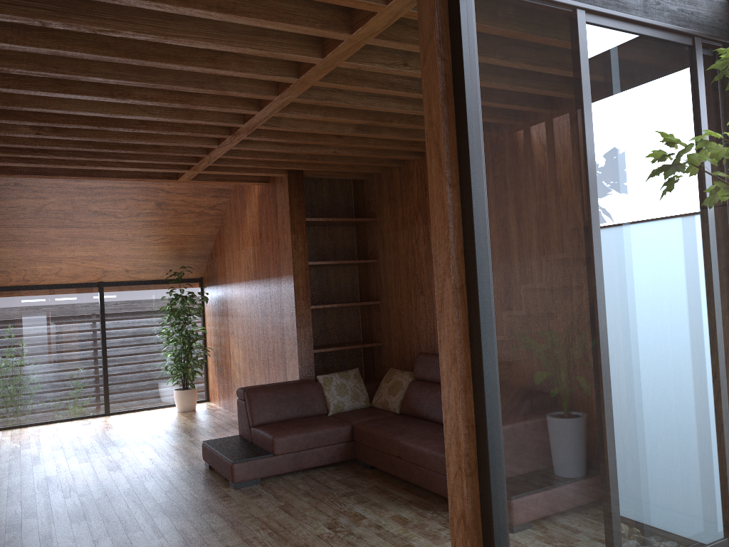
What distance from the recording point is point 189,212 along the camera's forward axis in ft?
22.4

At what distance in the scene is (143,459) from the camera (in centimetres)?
516

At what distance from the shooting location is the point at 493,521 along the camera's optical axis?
2.00 metres

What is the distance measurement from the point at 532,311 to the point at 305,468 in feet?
9.86

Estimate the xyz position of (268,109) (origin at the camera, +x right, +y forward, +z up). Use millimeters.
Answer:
(-591, 3495, 929)

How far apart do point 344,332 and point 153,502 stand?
97.2 inches

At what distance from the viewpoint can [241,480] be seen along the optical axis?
165 inches

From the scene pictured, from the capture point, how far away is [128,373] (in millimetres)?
7494

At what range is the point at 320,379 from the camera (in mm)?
5103

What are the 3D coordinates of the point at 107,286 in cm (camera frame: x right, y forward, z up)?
(-314, 740, -11)

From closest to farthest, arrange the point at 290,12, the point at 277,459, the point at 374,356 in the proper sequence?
1. the point at 290,12
2. the point at 277,459
3. the point at 374,356

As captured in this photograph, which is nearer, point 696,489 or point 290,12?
point 696,489

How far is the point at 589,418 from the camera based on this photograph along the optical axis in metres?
1.68

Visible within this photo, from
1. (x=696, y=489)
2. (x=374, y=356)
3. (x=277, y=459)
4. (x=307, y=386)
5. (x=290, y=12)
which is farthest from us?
(x=374, y=356)

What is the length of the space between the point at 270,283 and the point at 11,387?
3383 mm

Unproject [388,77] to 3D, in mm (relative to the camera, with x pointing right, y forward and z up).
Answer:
(70, 3299, 1044)

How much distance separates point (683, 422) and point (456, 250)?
2.83 feet

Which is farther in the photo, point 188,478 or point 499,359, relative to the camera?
point 188,478

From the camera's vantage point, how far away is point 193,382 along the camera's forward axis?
25.8ft

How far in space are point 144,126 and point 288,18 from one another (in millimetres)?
1693

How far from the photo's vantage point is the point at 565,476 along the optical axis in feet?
5.78

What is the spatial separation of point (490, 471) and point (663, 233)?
947mm

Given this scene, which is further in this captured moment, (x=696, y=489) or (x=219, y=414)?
(x=219, y=414)
